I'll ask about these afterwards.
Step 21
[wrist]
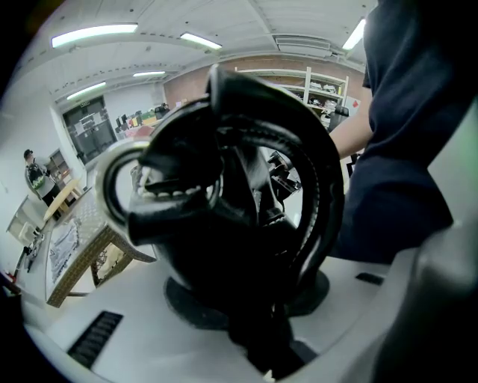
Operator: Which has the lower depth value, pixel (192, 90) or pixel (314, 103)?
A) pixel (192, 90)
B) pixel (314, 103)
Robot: B)
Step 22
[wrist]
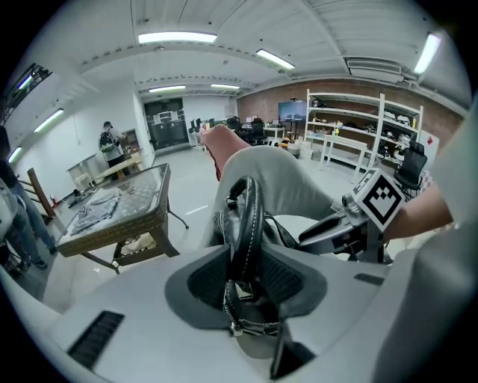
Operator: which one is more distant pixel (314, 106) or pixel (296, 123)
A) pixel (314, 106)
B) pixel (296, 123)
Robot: B)
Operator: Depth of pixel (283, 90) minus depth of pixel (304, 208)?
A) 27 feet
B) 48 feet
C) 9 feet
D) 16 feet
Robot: C)
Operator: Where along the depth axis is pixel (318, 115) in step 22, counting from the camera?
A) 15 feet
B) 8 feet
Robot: B)
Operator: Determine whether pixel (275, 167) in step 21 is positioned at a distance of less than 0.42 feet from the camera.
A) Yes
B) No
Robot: B)
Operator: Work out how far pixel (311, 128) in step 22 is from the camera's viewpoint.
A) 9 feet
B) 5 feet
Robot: A)
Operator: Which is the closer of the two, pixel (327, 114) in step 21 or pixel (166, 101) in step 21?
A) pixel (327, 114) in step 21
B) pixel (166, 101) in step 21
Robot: A)
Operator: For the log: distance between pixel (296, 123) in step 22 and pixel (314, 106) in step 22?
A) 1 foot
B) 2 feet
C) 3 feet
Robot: C)
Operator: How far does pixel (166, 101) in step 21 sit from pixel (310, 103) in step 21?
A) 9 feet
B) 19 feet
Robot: B)
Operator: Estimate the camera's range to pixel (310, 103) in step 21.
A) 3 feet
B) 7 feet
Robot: B)
